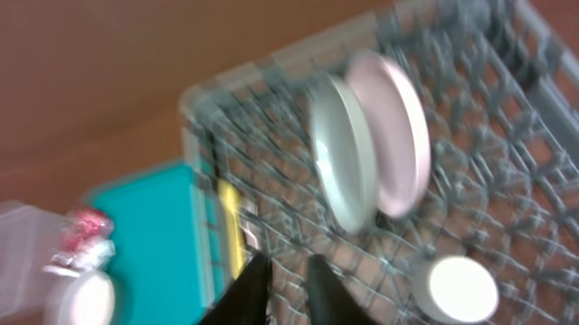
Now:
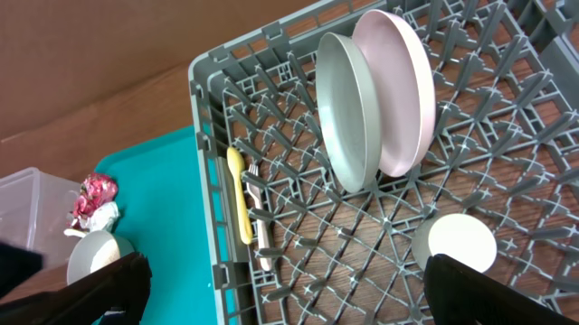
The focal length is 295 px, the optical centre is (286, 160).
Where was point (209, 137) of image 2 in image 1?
[209, 177]
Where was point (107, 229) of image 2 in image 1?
[102, 269]
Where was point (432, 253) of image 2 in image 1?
[434, 300]
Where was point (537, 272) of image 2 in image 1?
[542, 314]
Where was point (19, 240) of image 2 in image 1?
[8, 282]
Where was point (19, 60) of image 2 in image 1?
[19, 99]
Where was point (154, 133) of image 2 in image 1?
[151, 168]
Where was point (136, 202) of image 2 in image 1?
[130, 240]
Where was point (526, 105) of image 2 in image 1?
[516, 141]
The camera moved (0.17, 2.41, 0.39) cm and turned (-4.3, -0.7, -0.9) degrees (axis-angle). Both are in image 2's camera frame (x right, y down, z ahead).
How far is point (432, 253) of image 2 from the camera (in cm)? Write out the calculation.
Same point in image 1: (434, 300)
Lens distortion: small
With the camera's turn undone = (434, 300) rotated by (4.3, 0.7, 0.9) degrees = (432, 277)
Parallax in y = 277 - 253 = 24 px
Pixels from centre = 277 - 160 = 117 px
Depth = (focal length × move down - pixels from centre × move ahead) / parallax = (295 × 2.41 - 117 × 0.39) / 24 = (710.95 - 45.63) / 24 = 665.32 / 24 = 27.7 cm
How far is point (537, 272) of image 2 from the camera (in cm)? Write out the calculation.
Same point in image 1: (542, 314)
Lens distortion: small
With the camera's turn undone = (542, 314) rotated by (4.3, 0.7, 0.9) degrees = (537, 292)
Parallax in y = 292 - 272 = 20 px
Pixels from centre = 292 - 160 = 132 px
Depth = (focal length × move down - pixels from centre × move ahead) / parallax = (295 × 2.41 - 132 × 0.39) / 20 = (710.95 - 51.48) / 20 = 659.47 / 20 = 33.0 cm
